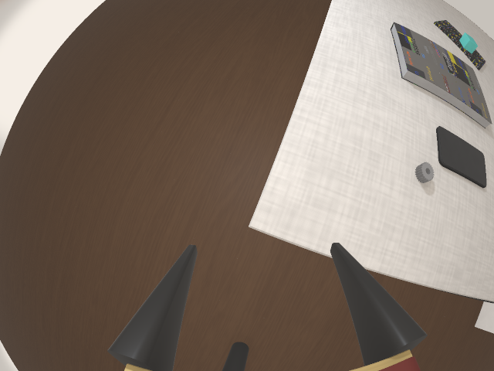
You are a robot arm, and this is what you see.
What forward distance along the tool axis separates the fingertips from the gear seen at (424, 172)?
Approx. 8.9 centimetres.
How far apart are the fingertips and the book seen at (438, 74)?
Approx. 43.2 centimetres.
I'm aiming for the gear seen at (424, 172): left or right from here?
Right.
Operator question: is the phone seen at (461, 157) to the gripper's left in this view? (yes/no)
No.
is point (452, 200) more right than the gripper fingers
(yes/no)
Yes.
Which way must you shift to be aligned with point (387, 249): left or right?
Right.
